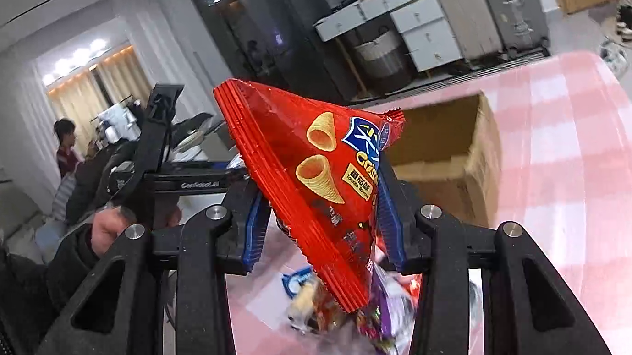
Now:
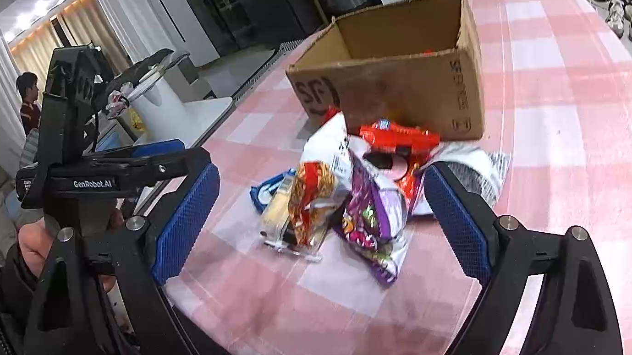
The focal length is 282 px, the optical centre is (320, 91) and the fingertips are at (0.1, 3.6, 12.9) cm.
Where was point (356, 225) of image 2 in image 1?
[366, 321]
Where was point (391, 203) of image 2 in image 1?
[395, 307]
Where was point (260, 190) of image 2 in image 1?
[291, 279]
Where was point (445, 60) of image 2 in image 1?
[453, 184]
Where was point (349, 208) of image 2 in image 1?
[363, 308]
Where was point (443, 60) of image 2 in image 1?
[451, 184]
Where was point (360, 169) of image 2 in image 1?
[373, 277]
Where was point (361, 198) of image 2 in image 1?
[372, 302]
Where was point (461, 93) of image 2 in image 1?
[468, 208]
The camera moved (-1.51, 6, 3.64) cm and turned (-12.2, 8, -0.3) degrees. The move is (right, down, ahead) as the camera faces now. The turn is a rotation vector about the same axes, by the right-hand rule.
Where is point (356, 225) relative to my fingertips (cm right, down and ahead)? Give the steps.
In image 1: (366, 321)
Lens distortion: too large to triangulate
Depth by eye ≈ 19.5 cm
Right of the camera ≈ 2.7 cm
Down from the camera ≈ 10.2 cm
From the fingertips = (right, down, depth) - fingertips = (2.7, 10.2, 19.5) - (0.1, 3.6, 12.9) = (2.6, 6.6, 6.6) cm
Would closing now pinch that exact spot? no
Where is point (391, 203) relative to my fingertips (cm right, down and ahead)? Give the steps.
In image 1: (395, 307)
Lens distortion: too large to triangulate
Depth by eye ≈ 18.0 cm
Right of the camera ≈ 4.9 cm
Down from the camera ≈ 7.7 cm
From the fingertips = (right, down, depth) - fingertips = (4.9, 7.7, 18.0) - (0.1, 3.6, 12.9) = (4.8, 4.1, 5.1) cm
Would closing now pinch that exact spot? no
